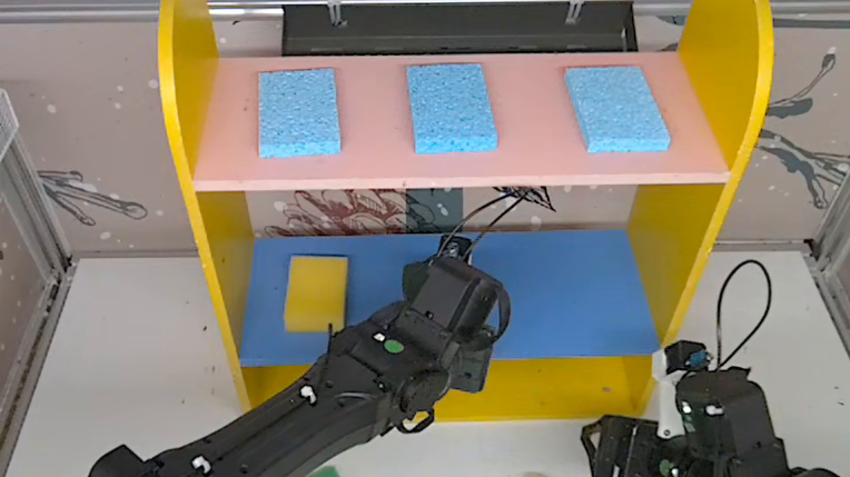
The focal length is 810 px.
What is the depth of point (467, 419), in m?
1.023
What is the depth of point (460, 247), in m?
0.777
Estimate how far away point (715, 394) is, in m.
0.644
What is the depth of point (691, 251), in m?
0.818
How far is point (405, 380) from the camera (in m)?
0.622
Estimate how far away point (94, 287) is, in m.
1.217
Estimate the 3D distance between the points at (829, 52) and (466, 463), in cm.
69.5
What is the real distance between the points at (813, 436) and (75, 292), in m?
1.038
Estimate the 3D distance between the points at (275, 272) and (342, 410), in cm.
45.4
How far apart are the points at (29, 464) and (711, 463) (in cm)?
80.4
